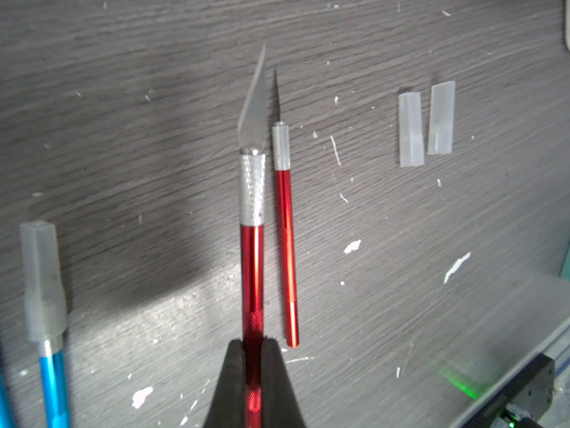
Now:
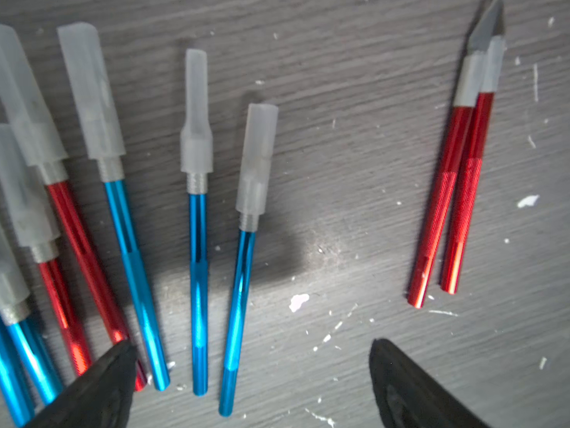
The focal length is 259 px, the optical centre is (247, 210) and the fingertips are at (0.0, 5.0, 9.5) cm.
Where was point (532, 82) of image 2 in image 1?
[332, 150]
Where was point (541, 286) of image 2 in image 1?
[381, 311]
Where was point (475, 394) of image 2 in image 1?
[346, 418]
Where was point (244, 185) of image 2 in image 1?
[29, 311]
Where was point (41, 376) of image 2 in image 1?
out of view
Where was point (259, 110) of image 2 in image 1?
[30, 231]
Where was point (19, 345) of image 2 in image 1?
out of view
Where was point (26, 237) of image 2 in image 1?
out of view
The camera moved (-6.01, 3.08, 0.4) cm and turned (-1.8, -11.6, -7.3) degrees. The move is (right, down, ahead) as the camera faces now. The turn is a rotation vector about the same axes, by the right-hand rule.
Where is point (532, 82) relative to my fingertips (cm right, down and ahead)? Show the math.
Same point in image 1: (332, 150)
Lens distortion: small
With the camera's turn undone = (332, 150) rotated by (1.8, 11.6, 7.3) degrees = (405, 151)
Parallax in x = 405 − 532 = -127 px
Pixels from centre = 405 − 247 = 158 px
Depth = (focal length × move right − pixels from centre × move ahead) / parallax = (259 × (-6.01) − 158 × 0.4) / (-127) = (-1556.59 − 63.2) / (-127) = -1619.79 / (-127) = 12.8 cm
Right of the camera ≈ 14.2 cm
Down from the camera ≈ -6.0 cm
Offset = (right, down, depth) − fingertips = (14.2, -6.0, 12.8) − (0.0, 5.0, 9.5) = (14.2, -11.0, 3.3) cm
Between the fingers? no
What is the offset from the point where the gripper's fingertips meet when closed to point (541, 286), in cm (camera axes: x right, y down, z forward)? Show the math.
Same point in image 1: (381, 311)
Lens distortion: small
With the camera's turn undone = (381, 311) rotated by (1.8, 11.6, 7.3) degrees = (437, 336)
Parallax in x = 437 − 541 = -104 px
Pixels from centre = 437 − 247 = 190 px
Depth = (focal length × move right − pixels from centre × move ahead) / parallax = (259 × (-6.01) − 190 × 0.4) / (-104) = (-1556.59 − 76) / (-104) = -1632.59 / (-104) = 15.7 cm
Right of the camera ≈ 18.0 cm
Down from the camera ≈ 4.4 cm
Offset = (right, down, depth) − fingertips = (18.0, 4.4, 15.7) − (0.0, 5.0, 9.5) = (18.0, -0.6, 6.2) cm
Between the fingers? no
